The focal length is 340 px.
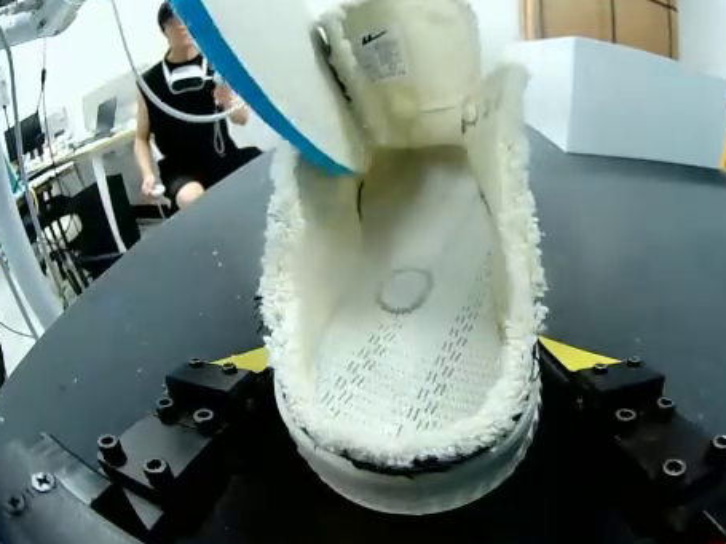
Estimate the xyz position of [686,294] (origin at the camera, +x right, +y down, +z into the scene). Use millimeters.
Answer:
(168, 20, 117)

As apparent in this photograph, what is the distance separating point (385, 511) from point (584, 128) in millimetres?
406

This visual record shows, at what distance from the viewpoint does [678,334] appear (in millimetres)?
100

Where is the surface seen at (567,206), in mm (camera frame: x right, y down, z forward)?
(151, -46, 215)

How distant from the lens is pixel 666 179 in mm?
243

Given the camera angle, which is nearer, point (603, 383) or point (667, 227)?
point (603, 383)

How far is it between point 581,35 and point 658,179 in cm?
122.8

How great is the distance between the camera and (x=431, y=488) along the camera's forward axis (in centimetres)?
6.5

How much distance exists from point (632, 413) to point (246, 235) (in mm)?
228

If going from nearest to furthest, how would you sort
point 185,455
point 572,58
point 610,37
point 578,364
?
point 185,455 < point 578,364 < point 572,58 < point 610,37

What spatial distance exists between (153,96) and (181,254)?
3.742ft

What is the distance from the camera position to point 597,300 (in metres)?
0.132

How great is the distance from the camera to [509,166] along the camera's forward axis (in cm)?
8.6

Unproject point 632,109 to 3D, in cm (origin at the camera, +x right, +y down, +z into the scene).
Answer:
(31.4, -18.5, 26.9)

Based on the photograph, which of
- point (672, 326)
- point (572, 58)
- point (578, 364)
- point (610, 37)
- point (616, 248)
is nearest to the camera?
point (578, 364)

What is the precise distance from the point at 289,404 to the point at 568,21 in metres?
1.557

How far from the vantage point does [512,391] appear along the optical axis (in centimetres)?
6.7

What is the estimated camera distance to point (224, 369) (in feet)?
0.292

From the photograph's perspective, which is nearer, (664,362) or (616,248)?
(664,362)

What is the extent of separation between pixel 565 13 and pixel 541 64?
105.8 centimetres

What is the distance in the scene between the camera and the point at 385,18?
9.6cm

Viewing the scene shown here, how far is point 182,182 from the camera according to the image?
112.7cm

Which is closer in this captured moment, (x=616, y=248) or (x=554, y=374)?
(x=554, y=374)
